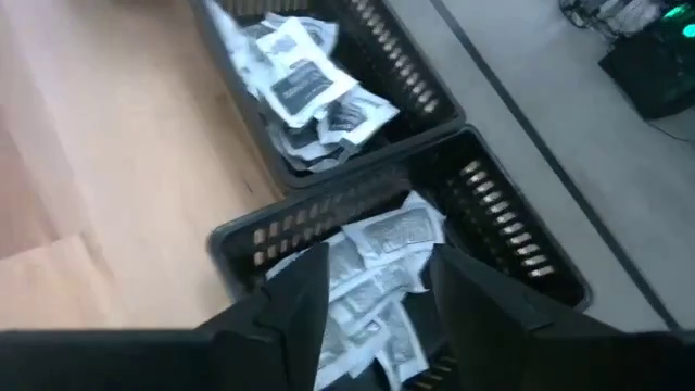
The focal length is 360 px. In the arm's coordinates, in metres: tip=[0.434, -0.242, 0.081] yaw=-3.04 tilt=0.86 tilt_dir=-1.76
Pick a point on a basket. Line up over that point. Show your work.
Basket: pixel (510, 244)
Going straight down, the gripper lands at: (313, 302)
Error right in the image: about 0.105 m
Error up in the image: about 0.033 m
Image right, in the arm's axes = (cos(yaw), sin(yaw)) = (cos(-3.04), sin(-3.04)) = (-0.995, -0.101)
Image up, in the arm's axes = (-sin(yaw), cos(yaw)) = (0.101, -0.995)
Move = error right * image right + error up * image up = 0.105 * (-0.995, -0.101) + 0.033 * (0.101, -0.995) = (-0.101, -0.043) m
New position = tip + move = (0.434, -0.242) + (-0.101, -0.043) = (0.333, -0.285) m
Distance to move = sqrt((-0.101)^2 + (-0.043)^2) = 0.110 m
Lined up to begin with (within 0.02 m)? 0.110 >= 0.02, so no
